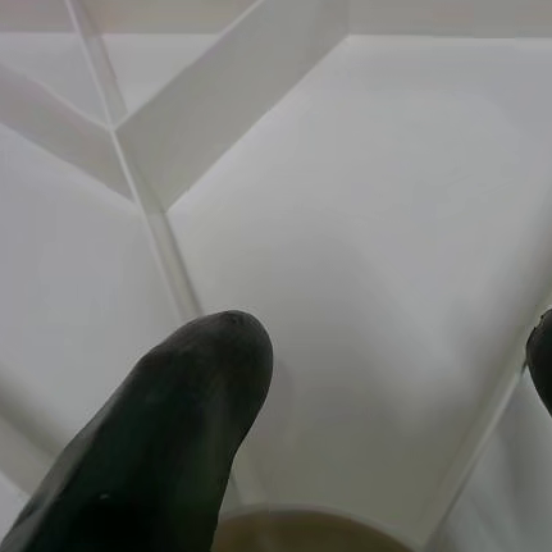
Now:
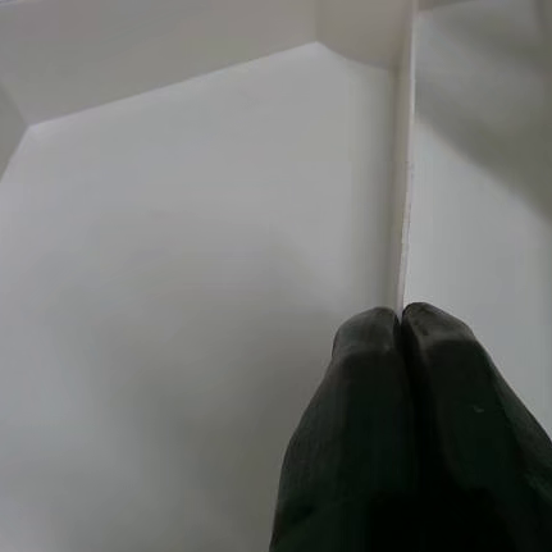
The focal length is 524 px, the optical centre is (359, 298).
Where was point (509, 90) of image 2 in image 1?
out of view
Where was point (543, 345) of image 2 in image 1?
out of view
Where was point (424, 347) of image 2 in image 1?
on the gripper
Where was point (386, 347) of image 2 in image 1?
on the gripper
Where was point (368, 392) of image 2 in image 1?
on the gripper
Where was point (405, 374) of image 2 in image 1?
on the gripper
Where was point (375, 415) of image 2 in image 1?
on the gripper
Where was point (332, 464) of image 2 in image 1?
on the gripper
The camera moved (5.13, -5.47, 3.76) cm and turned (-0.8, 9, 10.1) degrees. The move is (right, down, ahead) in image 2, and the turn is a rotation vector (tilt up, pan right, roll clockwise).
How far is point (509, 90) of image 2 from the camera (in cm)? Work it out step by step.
In image 1: out of view, so can't triangulate
Estimated depth ≈ 18.5 cm
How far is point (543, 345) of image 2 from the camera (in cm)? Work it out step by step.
In image 1: out of view, so can't triangulate
Estimated depth ≈ 13.4 cm
